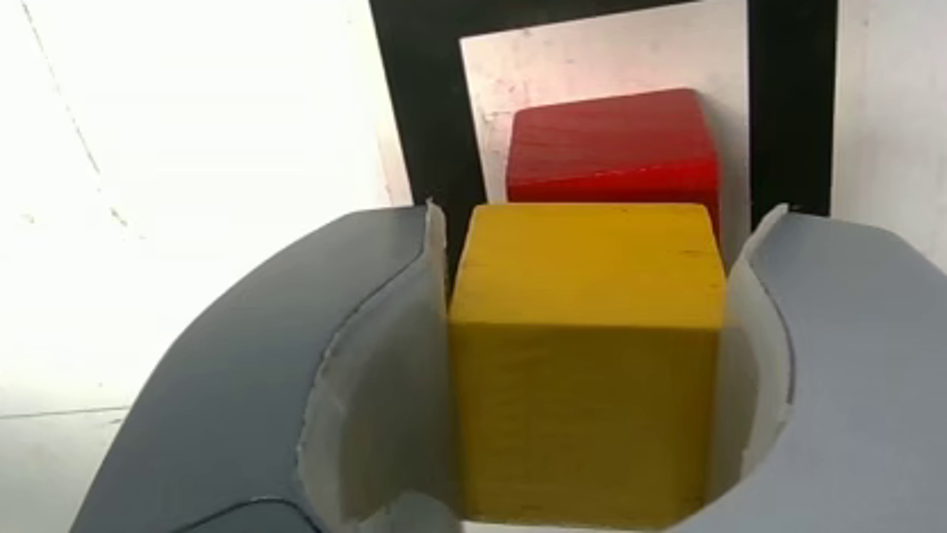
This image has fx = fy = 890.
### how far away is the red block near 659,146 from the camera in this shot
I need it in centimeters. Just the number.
16.7

